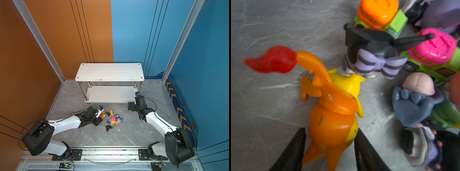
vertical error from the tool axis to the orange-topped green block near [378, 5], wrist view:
93 mm up
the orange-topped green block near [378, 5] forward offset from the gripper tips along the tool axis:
39 mm
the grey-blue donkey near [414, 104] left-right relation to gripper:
Right
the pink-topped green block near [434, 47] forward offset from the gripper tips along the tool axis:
25 mm
